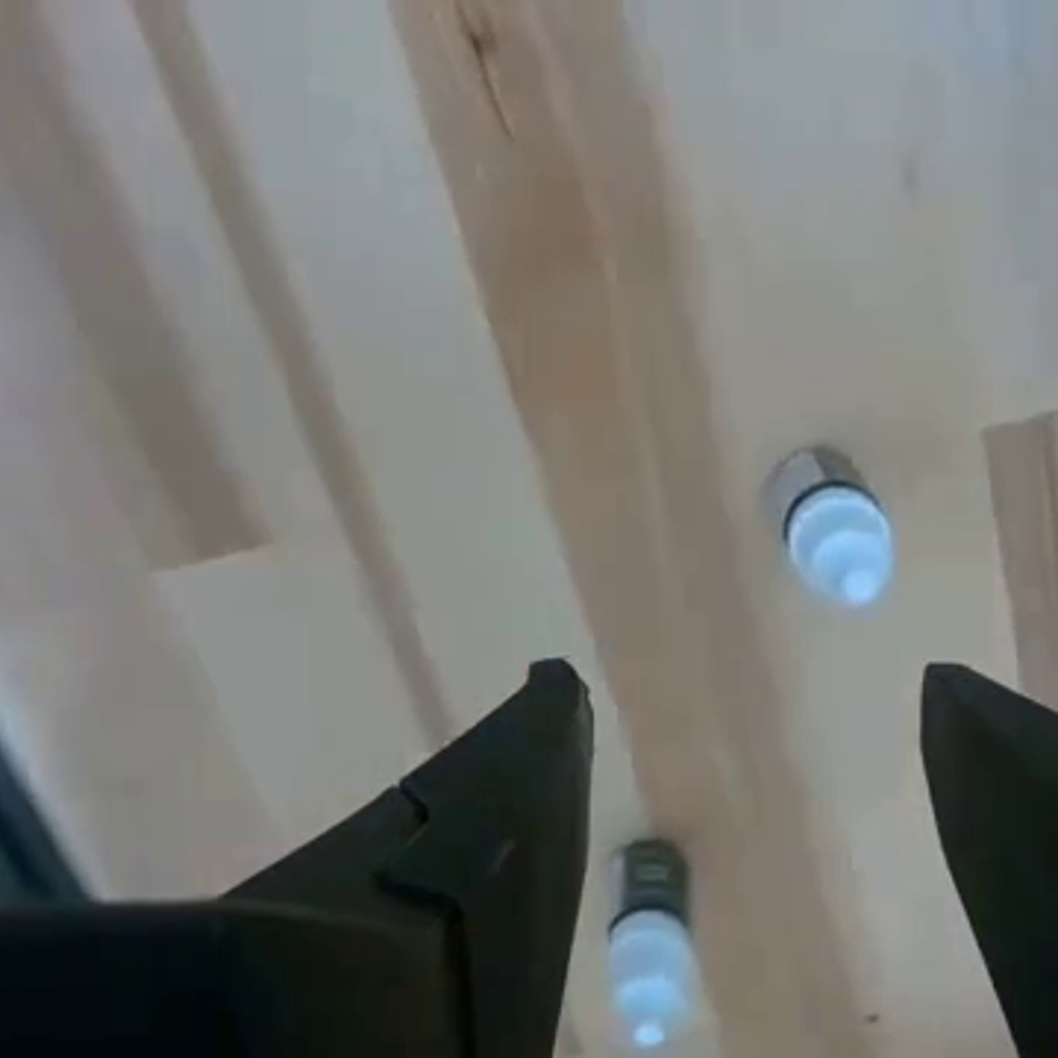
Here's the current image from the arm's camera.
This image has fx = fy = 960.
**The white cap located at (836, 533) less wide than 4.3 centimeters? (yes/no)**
Yes

